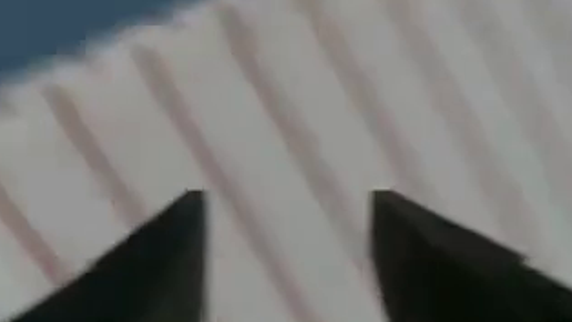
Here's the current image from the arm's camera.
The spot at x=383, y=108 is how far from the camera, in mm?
246
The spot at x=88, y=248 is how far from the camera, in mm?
204
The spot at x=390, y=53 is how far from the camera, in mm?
249
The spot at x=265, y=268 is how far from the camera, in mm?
224
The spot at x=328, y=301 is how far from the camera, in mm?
231
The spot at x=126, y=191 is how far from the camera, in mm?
210
